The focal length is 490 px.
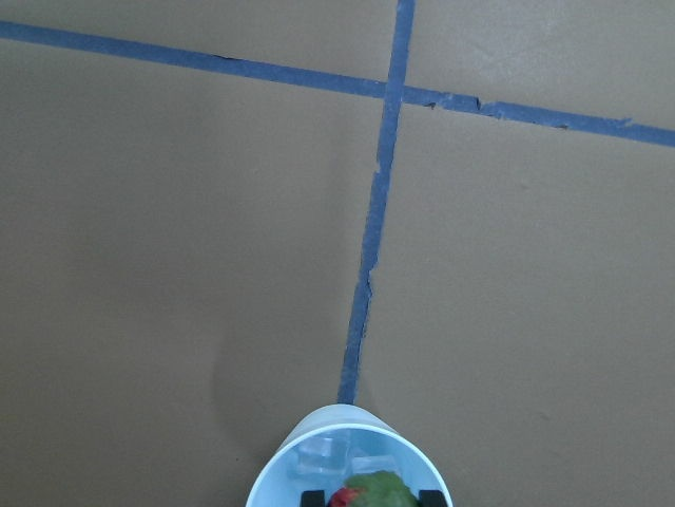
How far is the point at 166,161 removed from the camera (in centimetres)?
27.0

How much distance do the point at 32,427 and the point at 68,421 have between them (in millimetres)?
19

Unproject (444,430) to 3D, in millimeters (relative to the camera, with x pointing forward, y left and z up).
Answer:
(262, -57, -93)

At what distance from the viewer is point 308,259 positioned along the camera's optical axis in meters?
0.268

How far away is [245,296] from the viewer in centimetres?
26.5

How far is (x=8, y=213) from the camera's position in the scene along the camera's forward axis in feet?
0.872

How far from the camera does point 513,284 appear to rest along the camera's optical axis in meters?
0.269

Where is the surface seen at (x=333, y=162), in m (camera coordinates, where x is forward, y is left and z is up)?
(0.272, 0.002, 0.052)

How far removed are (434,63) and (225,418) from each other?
22.7cm

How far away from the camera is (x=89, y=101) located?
272 millimetres

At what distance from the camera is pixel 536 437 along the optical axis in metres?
0.263

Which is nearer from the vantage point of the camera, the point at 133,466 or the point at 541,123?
the point at 133,466

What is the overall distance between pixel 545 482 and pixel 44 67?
0.356m

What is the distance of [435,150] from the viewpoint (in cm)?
27.4

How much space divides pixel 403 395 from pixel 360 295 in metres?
0.058

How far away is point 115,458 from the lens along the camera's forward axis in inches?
10.10

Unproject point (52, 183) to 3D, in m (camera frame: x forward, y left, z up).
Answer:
(0.268, 0.156, 0.040)

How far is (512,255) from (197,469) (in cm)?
20.4

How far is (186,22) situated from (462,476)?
0.292 m
